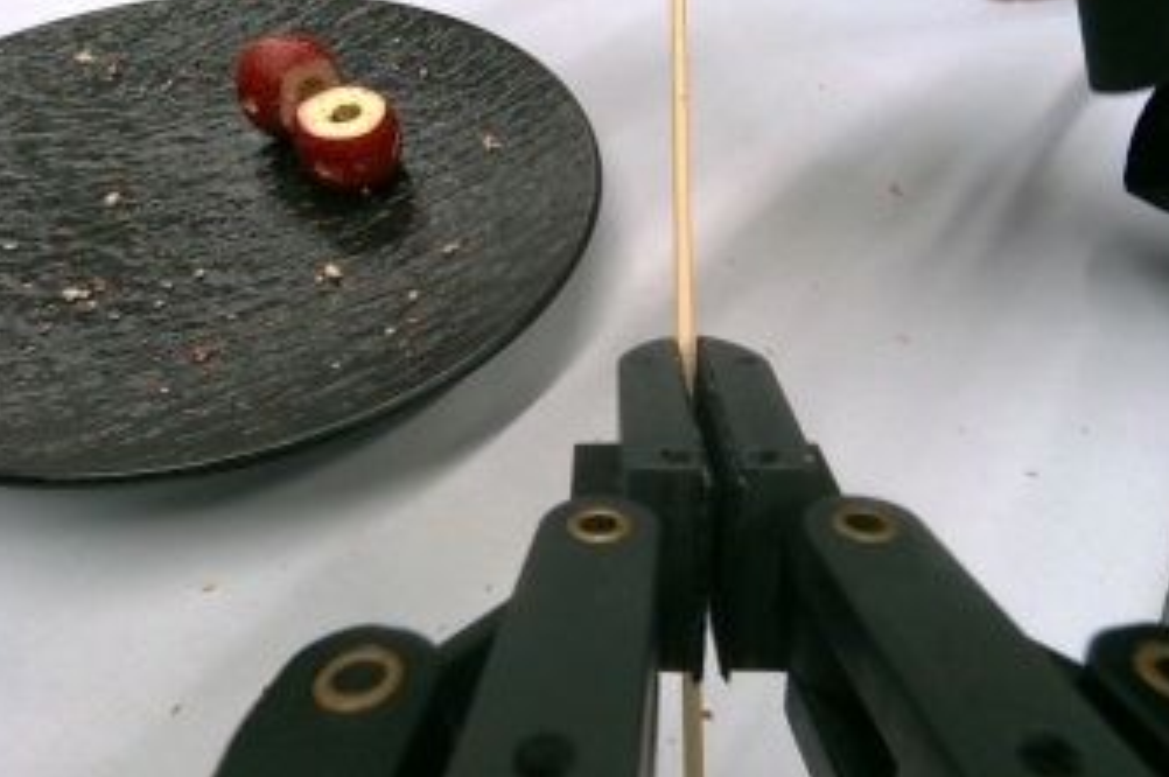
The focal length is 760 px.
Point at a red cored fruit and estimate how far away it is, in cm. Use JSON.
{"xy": [285, 61], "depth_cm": 22.1}
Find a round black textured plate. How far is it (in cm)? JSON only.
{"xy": [117, 337], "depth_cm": 17.9}
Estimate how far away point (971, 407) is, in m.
0.20
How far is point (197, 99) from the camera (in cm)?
24.6
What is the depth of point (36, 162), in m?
0.22
